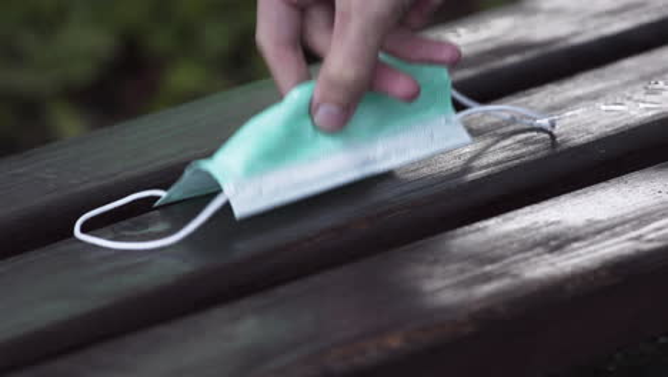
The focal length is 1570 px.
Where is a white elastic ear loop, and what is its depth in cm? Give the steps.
Position in the image: (153, 243)
Edge pixels: (74, 233), (226, 202)
Size in the image = √((226 − 74)² + (233 − 202)²) = 155 px
Physical size ≈ 9.4 cm
Depth = focal length × physical size / size in the image = 1570 × 9.4 / 155 = 95.2 cm
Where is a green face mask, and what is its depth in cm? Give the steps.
Position in the image: (310, 152)
Edge pixels: (74, 233), (507, 109)
Size in the image = √((507 − 74)² + (233 − 109)²) = 450 px
Physical size ≈ 28.4 cm
Depth = focal length × physical size / size in the image = 1570 × 28.4 / 450 = 99.1 cm
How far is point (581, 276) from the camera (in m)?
0.854
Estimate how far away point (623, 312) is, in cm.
87.6
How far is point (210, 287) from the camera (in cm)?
90.3
